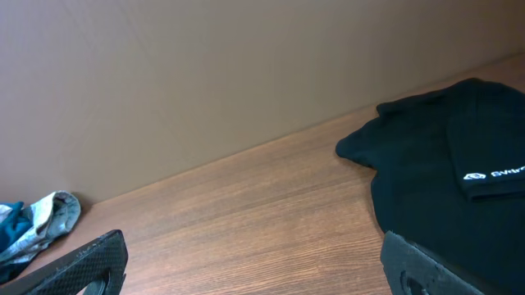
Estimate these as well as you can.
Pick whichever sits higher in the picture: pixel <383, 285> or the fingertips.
The fingertips are higher in the picture.
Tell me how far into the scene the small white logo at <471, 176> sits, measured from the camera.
The depth of the small white logo at <471, 176> is 31.0 cm.
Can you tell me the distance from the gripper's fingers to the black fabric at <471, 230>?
Measured from the fingertips, the black fabric at <471, 230> is 27.1 cm away.
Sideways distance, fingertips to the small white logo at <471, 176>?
To line the gripper up with the small white logo at <471, 176>, it needs to move 24.7 cm right.
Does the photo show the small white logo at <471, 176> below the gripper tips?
No.
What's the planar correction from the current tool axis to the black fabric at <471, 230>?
The sideways and vertical offset from the gripper's axis to the black fabric at <471, 230> is 20.8 cm right and 11.2 cm down.
